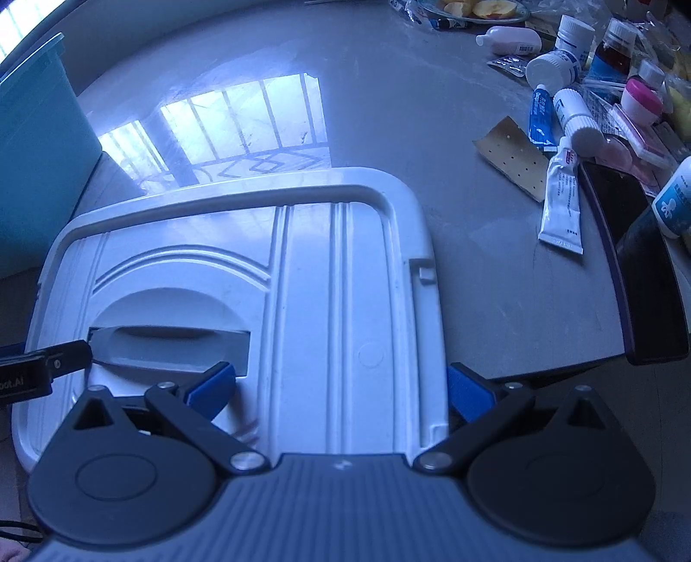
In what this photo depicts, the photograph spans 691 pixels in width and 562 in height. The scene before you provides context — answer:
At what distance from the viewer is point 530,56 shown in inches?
11.27

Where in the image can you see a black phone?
(639, 268)

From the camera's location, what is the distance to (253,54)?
14.25 inches

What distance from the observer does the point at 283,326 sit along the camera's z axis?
0.467 ft

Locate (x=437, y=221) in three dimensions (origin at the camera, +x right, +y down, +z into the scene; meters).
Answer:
(0.062, -0.046, 0.206)

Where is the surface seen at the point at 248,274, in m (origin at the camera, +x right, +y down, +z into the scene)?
(-0.048, -0.008, 0.156)

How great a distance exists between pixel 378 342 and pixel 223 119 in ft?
0.936

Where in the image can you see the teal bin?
(30, 151)

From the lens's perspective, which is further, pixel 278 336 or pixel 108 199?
pixel 108 199

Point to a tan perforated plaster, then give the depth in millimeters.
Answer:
(514, 158), 218 millimeters

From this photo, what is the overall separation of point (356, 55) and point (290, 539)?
439 mm

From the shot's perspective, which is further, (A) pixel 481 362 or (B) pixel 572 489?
(A) pixel 481 362

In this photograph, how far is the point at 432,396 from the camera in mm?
123

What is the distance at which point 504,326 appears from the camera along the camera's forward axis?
174 mm

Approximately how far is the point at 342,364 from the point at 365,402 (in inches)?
0.75

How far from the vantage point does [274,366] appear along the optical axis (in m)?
0.135

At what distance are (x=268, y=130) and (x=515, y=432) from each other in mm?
291

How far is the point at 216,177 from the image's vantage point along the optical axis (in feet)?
0.797

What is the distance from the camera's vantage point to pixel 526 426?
0.243 feet

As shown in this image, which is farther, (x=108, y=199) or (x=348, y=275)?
(x=108, y=199)
